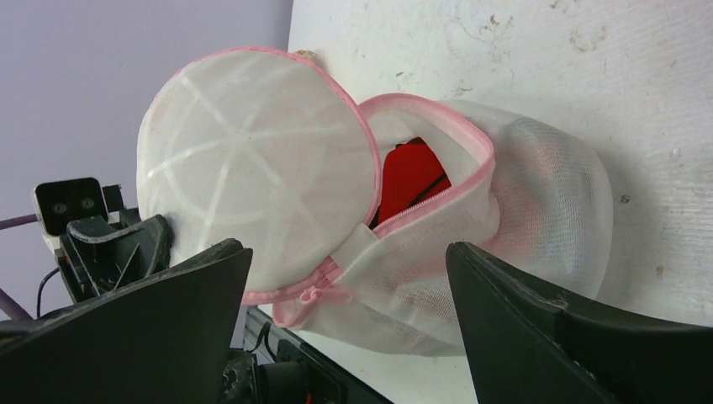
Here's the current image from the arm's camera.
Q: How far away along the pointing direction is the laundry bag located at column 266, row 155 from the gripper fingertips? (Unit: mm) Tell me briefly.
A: About 64 mm along the axis.
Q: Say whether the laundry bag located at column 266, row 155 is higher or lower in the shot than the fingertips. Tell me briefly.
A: The laundry bag located at column 266, row 155 is higher in the shot.
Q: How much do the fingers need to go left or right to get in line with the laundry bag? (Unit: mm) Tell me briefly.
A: Just about 44 mm left.
